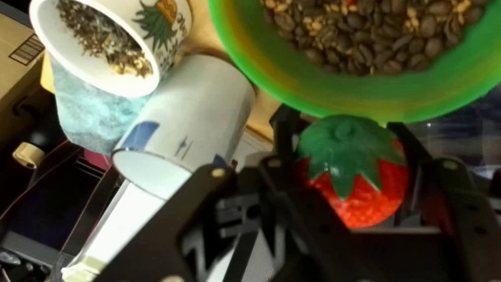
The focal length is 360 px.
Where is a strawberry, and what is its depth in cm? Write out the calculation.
Position in the image: (350, 165)
Opposite edges: (315, 122), (397, 208)
Span in pixels = √((397 - 315)² + (208 - 122)²) = 119 px
Real span ≈ 4.5 cm
Depth = focal length · real span / span in pixels = 360 · 4.5 / 119 = 13.6 cm
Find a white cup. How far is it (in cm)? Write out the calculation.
Position in the image: (182, 136)
Opposite edges: (149, 100), (231, 159)
Span in pixels = √((231 - 149)² + (159 - 100)²) = 101 px
Real span ≈ 6.7 cm
Depth = focal length · real span / span in pixels = 360 · 6.7 / 101 = 23.9 cm
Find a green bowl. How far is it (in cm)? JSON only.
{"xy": [407, 98], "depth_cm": 17.4}
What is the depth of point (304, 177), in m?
0.135
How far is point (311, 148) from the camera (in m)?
0.140
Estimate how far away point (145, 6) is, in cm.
20.4
